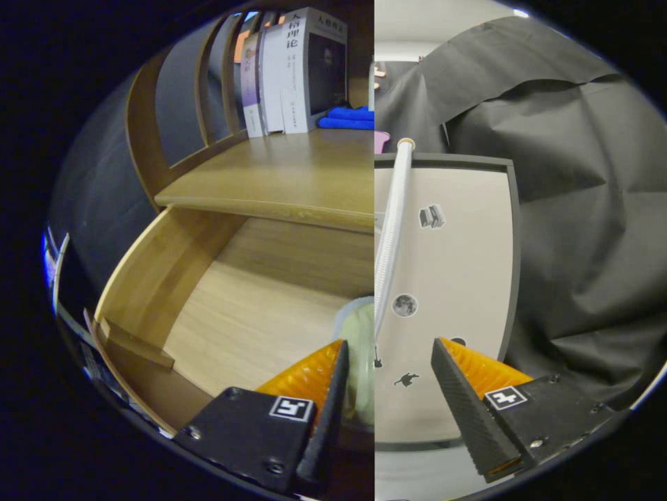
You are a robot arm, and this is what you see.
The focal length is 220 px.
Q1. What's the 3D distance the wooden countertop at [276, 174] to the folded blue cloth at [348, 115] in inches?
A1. 6.9 inches

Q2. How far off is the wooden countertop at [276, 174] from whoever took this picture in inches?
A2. 5.9 inches

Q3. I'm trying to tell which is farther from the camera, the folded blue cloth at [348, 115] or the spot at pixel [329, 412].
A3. the folded blue cloth at [348, 115]

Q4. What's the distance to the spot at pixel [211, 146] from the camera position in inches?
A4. 9.2 inches

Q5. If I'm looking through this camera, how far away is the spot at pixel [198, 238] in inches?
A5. 9.5 inches

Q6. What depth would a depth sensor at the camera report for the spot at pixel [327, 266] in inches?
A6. 9.6 inches

